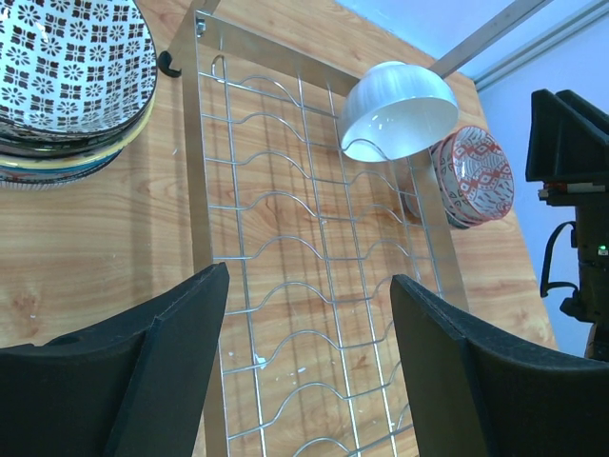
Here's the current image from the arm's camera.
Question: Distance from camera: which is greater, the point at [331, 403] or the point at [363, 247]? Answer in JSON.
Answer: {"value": "point at [363, 247]"}

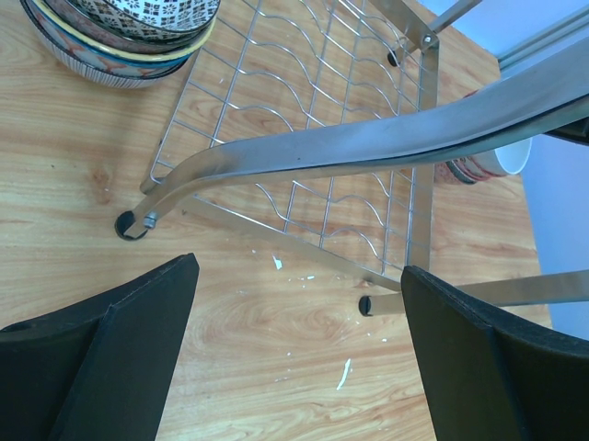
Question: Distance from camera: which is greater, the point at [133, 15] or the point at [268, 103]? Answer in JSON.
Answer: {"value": "point at [268, 103]"}

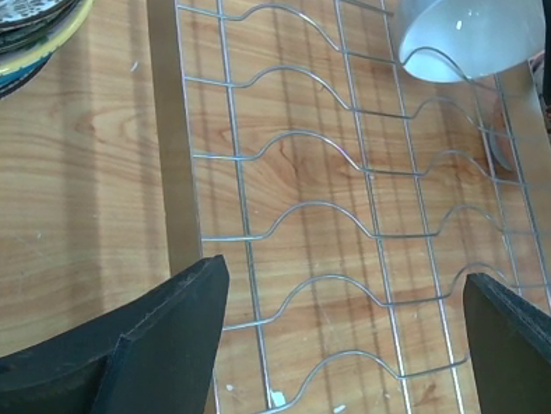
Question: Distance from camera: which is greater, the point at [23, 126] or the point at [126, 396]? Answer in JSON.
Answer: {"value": "point at [23, 126]"}

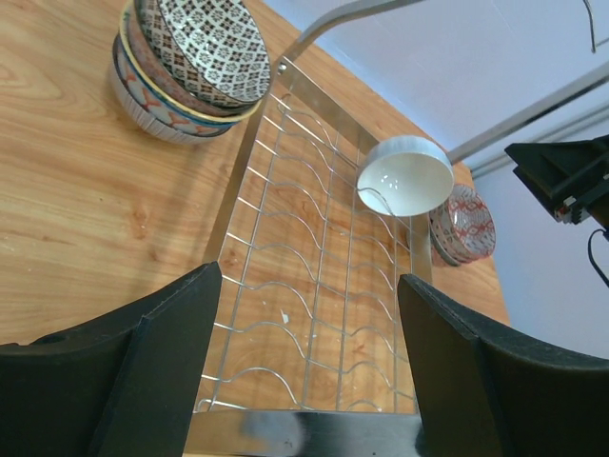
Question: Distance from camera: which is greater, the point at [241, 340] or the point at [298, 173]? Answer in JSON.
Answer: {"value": "point at [298, 173]"}

